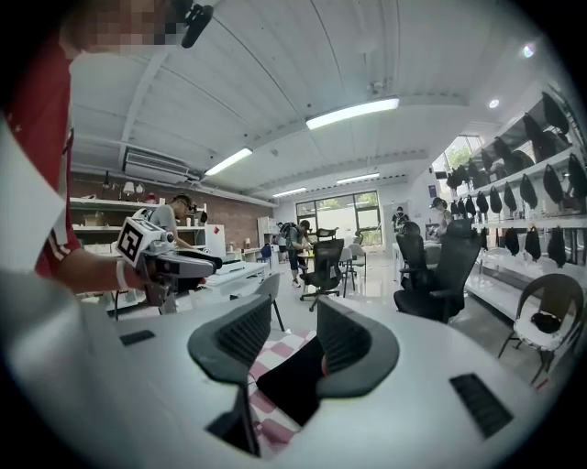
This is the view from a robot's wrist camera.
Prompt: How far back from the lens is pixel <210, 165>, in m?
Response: 2.791 metres.

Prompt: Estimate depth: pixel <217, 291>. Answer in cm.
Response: 110.3 centimetres.

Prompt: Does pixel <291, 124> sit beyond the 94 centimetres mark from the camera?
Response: Yes.

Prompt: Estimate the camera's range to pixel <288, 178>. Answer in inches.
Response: 161.5 inches.

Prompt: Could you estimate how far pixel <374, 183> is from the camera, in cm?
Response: 417.9 centimetres.

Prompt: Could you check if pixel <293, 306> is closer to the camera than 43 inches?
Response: No.

